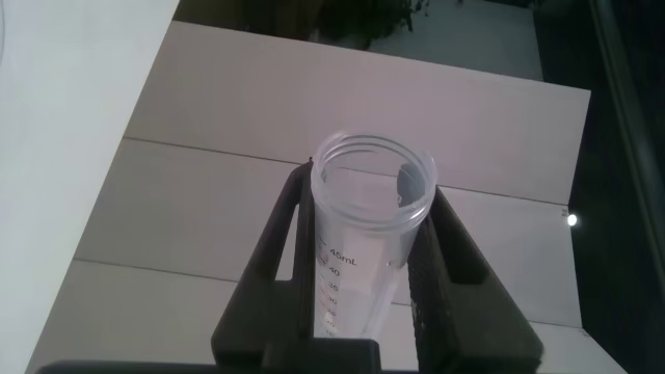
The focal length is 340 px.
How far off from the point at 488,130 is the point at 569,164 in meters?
0.316

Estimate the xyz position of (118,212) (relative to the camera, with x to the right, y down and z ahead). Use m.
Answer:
(-0.625, 0.064, 0.993)

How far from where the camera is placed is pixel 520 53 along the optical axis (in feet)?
9.475

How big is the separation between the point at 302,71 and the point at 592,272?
2.050m

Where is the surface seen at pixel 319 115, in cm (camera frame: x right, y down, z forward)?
(-3.5, -24.8, 111.7)

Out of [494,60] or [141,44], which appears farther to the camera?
[494,60]

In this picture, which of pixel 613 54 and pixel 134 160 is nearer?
pixel 134 160

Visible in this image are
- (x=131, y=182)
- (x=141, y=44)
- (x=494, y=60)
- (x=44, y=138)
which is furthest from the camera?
(x=494, y=60)

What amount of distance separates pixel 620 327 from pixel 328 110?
6.489ft

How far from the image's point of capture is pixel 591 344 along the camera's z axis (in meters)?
1.007

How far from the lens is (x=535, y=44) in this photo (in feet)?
9.665

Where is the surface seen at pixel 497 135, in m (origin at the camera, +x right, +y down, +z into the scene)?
(0.575, -0.190, 1.155)

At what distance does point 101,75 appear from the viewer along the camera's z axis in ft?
0.901

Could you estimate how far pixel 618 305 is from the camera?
5.968 feet

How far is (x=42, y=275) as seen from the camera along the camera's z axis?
24.1cm

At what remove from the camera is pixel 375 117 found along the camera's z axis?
112.9 centimetres

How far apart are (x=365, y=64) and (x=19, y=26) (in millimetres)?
1026

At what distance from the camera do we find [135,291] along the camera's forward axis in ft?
2.890

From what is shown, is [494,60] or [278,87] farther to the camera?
[494,60]

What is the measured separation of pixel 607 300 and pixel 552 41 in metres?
1.973

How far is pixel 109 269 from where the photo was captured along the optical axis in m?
0.925

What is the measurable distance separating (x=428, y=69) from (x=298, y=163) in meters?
0.546

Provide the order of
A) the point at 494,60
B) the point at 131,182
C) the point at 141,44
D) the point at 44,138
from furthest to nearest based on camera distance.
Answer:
the point at 494,60
the point at 131,182
the point at 141,44
the point at 44,138
